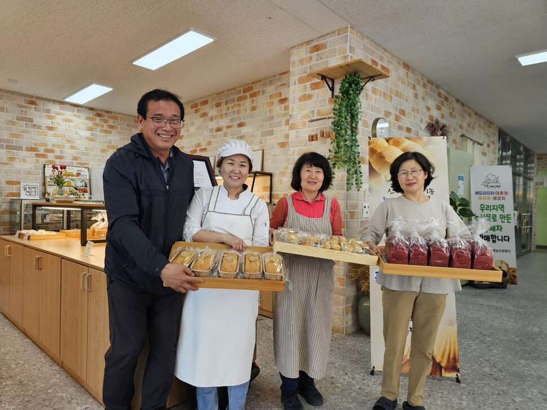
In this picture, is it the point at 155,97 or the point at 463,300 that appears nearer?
the point at 155,97

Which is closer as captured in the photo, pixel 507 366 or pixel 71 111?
pixel 507 366

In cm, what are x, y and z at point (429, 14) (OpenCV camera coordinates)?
(138, -169, 319)

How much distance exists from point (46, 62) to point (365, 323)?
187 inches

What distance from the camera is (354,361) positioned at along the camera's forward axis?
2.89m

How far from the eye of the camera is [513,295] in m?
5.23

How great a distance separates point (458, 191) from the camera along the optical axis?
575 cm

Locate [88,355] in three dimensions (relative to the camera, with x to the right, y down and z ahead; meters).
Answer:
(-1.17, 0.95, 2.27)

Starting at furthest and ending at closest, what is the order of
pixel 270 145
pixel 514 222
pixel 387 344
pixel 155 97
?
1. pixel 514 222
2. pixel 270 145
3. pixel 387 344
4. pixel 155 97

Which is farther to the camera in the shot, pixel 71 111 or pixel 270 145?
pixel 71 111

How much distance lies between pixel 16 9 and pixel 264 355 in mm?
3704

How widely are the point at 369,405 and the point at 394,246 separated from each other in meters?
1.15

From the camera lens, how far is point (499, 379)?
2643mm

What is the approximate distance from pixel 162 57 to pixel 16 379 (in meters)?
3.40

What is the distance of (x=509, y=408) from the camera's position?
2250 mm

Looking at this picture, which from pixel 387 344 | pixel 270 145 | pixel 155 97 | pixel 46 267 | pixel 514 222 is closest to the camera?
pixel 155 97

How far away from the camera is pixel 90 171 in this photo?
638cm

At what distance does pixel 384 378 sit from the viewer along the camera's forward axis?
7.11ft

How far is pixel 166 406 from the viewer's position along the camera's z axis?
204 cm

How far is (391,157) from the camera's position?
293 cm

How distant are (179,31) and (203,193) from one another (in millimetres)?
2375

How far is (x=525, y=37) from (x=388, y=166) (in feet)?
7.41

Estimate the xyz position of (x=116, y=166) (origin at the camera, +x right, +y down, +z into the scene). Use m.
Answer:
(-0.73, -0.18, 1.67)
